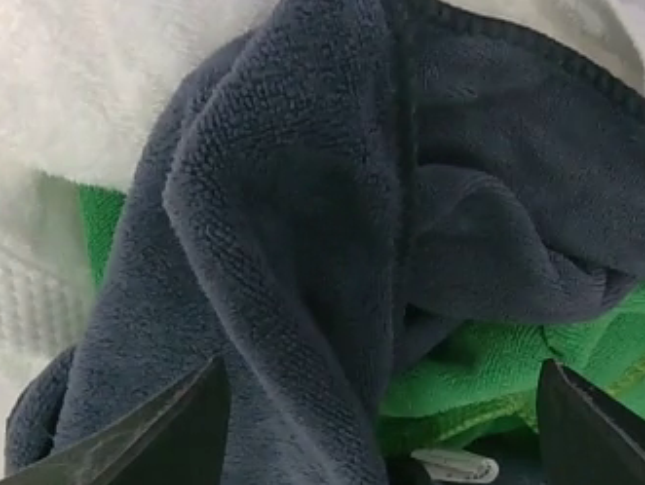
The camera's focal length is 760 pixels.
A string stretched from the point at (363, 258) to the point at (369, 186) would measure 2cm.
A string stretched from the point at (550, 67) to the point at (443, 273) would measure 6cm.
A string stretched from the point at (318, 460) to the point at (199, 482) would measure 5cm.
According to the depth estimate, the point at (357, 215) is 16cm from the camera.
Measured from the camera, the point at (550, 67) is 18cm away.
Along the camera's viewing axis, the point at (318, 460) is 17cm out.
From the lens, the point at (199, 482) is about 13cm away.
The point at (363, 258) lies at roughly 17cm from the camera.
